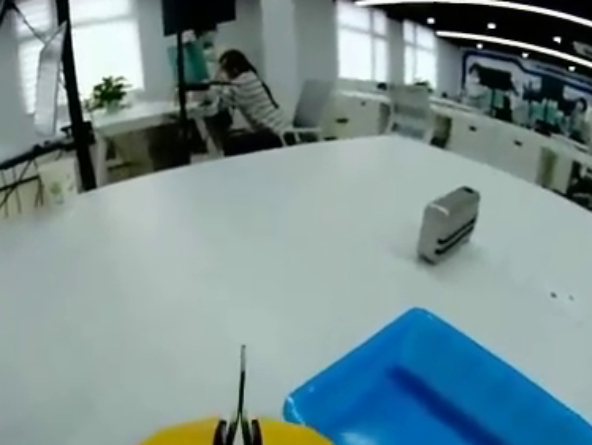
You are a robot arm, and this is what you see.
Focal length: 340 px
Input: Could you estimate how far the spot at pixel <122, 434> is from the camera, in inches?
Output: That's 6.2 inches.
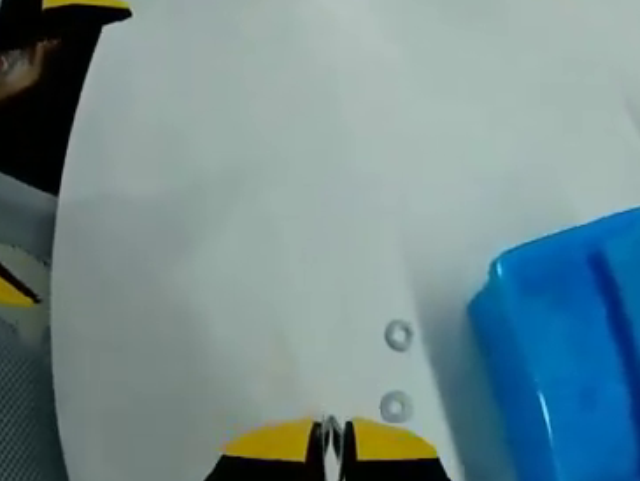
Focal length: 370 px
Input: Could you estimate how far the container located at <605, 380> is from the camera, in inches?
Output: That's 6.2 inches.
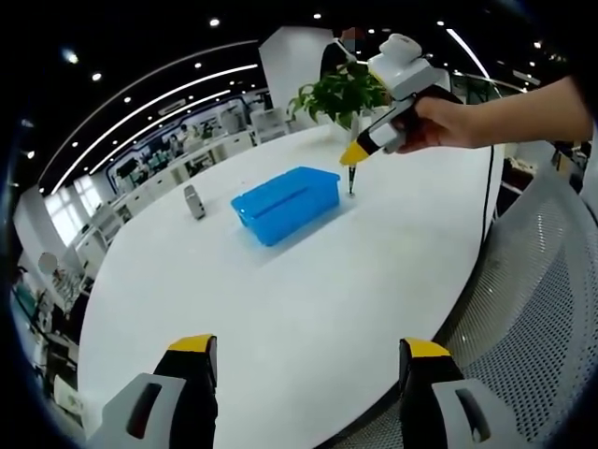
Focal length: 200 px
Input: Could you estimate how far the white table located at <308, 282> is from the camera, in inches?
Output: That's 9.1 inches.
